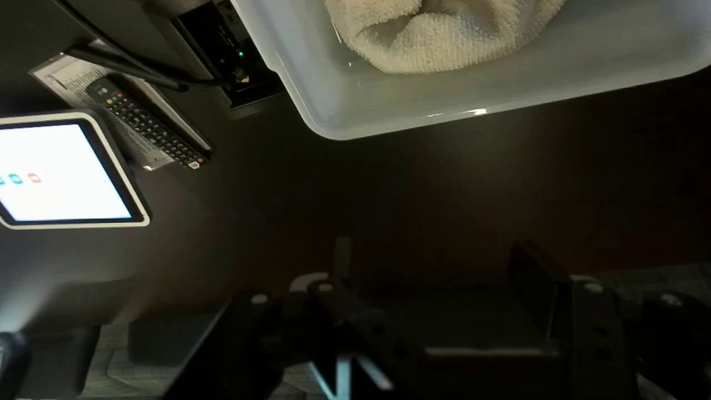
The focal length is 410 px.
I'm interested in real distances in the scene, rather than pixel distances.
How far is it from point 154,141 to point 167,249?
13.05 inches

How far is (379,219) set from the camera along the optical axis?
685 mm

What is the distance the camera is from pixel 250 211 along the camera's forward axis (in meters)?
0.700

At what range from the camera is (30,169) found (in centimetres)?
61.1

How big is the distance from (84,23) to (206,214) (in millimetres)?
362

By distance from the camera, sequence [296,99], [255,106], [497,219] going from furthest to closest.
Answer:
[497,219]
[255,106]
[296,99]

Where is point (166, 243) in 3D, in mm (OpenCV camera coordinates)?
(-375, 82, 805)

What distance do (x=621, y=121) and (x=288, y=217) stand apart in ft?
1.650

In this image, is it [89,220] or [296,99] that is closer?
[296,99]

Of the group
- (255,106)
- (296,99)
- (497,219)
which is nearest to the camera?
(296,99)

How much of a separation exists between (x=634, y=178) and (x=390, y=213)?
13.70 inches

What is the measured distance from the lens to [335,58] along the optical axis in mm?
444

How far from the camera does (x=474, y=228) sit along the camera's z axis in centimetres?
67.8

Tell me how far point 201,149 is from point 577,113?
19.61 inches

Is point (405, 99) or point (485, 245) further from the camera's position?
point (485, 245)

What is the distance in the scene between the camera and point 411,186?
2.018 ft

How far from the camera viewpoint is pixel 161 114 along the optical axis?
0.537 metres

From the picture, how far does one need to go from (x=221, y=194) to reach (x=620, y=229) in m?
0.642

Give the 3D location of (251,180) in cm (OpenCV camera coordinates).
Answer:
(-16.5, -3.3, 63.7)

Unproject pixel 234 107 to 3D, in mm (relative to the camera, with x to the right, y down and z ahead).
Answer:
(-157, -122, 525)

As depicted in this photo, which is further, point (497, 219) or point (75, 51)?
point (497, 219)

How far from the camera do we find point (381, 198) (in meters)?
0.644

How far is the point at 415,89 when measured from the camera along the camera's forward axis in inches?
15.71
